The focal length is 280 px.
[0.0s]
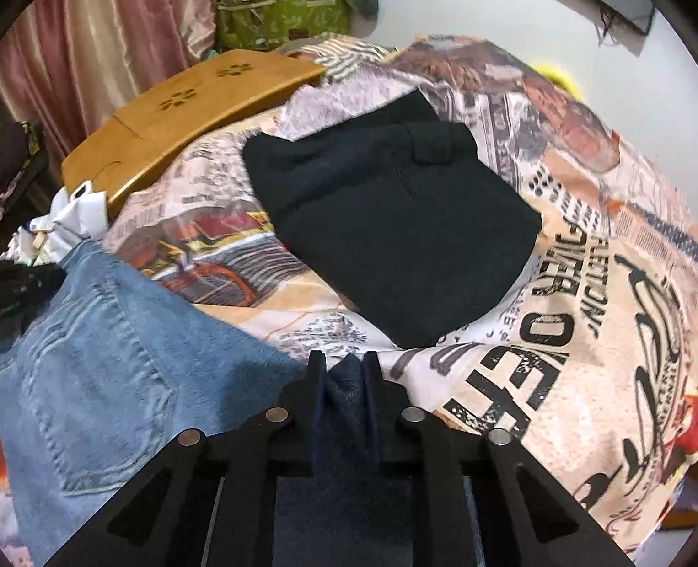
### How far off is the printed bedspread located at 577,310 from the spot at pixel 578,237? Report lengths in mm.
158 mm

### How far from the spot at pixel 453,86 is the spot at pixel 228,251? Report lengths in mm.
369 mm

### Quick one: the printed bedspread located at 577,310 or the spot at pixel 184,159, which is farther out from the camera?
The spot at pixel 184,159

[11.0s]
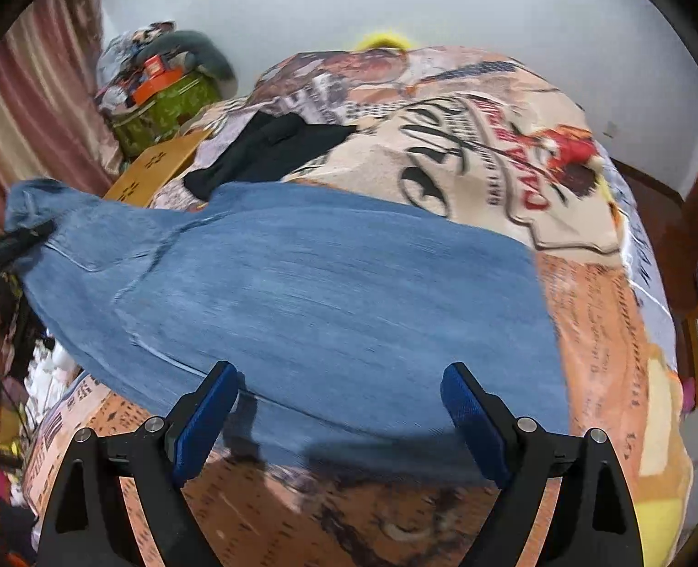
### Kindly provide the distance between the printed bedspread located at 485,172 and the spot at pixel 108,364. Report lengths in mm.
354 mm

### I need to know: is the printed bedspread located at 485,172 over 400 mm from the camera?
No

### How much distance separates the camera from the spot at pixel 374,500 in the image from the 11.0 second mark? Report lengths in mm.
95 mm

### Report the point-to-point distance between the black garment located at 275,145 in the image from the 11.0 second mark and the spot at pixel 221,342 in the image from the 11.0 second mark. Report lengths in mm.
447 mm

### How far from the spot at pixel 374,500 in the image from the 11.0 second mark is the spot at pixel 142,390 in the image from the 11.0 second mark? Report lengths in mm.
131 mm

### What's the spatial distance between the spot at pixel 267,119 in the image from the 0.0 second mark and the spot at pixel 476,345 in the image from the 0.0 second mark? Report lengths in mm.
327 mm

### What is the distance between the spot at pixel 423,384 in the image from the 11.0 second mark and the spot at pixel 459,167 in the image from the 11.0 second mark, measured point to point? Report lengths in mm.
224 mm

